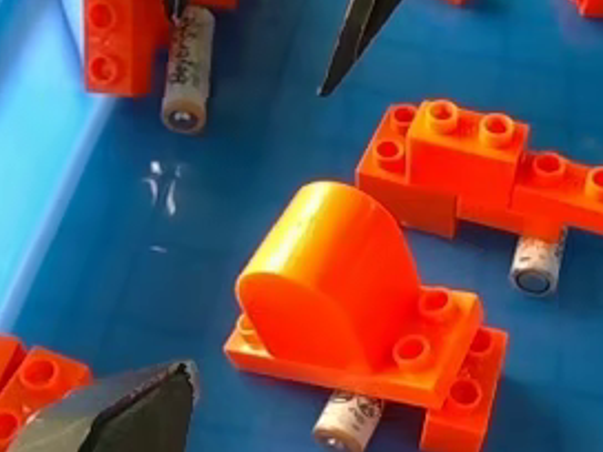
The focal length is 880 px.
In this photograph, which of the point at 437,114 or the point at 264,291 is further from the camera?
the point at 437,114

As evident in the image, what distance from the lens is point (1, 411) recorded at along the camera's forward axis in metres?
0.20

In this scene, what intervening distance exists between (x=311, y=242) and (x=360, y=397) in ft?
0.14

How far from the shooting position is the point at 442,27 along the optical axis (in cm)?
31.1

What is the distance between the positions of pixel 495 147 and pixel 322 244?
69 millimetres

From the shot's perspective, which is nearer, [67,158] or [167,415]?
[167,415]

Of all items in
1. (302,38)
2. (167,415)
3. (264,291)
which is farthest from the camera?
(302,38)

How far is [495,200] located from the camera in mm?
238

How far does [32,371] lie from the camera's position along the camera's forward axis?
0.673 feet

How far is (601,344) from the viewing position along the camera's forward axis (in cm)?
23.0

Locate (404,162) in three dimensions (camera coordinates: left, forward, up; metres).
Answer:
(-0.030, 0.250, 0.017)

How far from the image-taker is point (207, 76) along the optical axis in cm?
28.4

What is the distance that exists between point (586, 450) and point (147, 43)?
0.17m

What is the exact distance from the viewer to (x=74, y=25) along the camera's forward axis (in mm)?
267

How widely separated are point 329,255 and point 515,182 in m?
0.07

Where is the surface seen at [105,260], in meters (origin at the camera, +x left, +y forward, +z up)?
(0.053, 0.250, -0.010)

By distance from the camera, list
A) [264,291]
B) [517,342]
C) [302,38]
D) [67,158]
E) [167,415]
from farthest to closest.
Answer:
[302,38], [67,158], [517,342], [264,291], [167,415]

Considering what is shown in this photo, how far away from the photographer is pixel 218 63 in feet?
0.98

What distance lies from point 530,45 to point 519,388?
136mm

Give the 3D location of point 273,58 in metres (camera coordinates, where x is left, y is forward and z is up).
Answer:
(0.008, 0.301, 0.054)

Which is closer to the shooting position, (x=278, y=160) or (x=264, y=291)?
(x=264, y=291)

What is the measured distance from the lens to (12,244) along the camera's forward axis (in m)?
0.24

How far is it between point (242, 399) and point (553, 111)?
0.466ft
